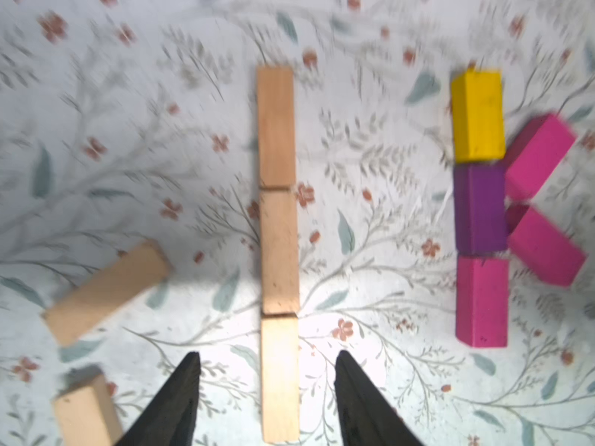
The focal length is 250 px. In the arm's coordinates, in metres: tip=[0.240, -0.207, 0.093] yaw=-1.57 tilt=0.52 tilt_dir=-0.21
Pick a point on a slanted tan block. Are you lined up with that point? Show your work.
Slanted tan block: at (142, 268)
Spot straight below the gripper: (251, 303)
Error right in the picture ≈ -0.068 m
Error up in the picture ≈ 0.026 m
Picture right, in the arm's axes = (cos(yaw), sin(yaw)) = (cos(-1.57), sin(-1.57)) = (0.001, -1.000)
Picture up, in the arm's axes = (-sin(yaw), cos(yaw)) = (1.000, 0.001)
Move = error right * picture right + error up * picture up = -0.068 * (0.001, -1.000) + 0.026 * (1.000, 0.001) = (0.026, 0.068) m
Target = tip + move = (0.240, -0.207) + (0.026, 0.068) = (0.266, -0.139) m
Length of the move = sqrt(0.026^2 + 0.068^2) = 0.073 m
Lined up (within 0.02 m)? 0.073 >= 0.02, so no
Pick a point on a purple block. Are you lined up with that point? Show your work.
Purple block: at (479, 194)
Spot straight below the gripper: (251, 303)
Error right in the picture ≈ 0.160 m
Error up in the picture ≈ 0.071 m
Picture right, in the arm's axes = (cos(yaw), sin(yaw)) = (cos(-1.57), sin(-1.57)) = (0.001, -1.000)
Picture up, in the arm's axes = (-sin(yaw), cos(yaw)) = (1.000, 0.001)
Move = error right * picture right + error up * picture up = 0.160 * (0.001, -1.000) + 0.071 * (1.000, 0.001) = (0.071, -0.160) m
Target = tip + move = (0.240, -0.207) + (0.071, -0.160) = (0.311, -0.367) m
Length of the move = sqrt(0.071^2 + (-0.160)^2) = 0.175 m
Lined up (within 0.02 m)? 0.175 >= 0.02, so no
